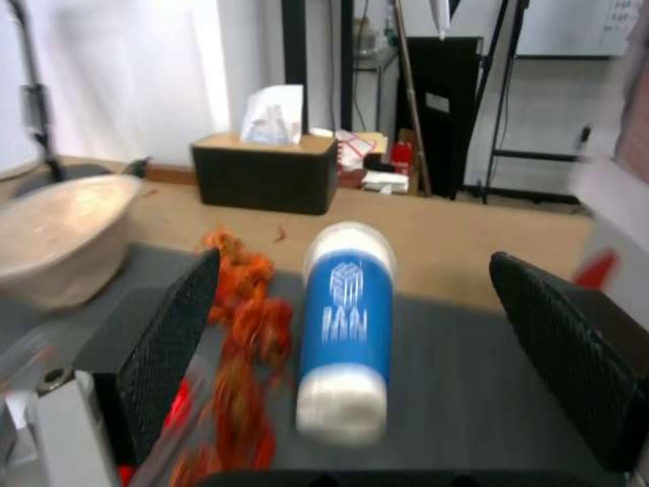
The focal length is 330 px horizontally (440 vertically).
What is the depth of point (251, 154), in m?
0.509
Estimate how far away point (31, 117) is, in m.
0.555
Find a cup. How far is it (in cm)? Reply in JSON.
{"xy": [346, 317], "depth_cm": 24.9}
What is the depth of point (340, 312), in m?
0.252
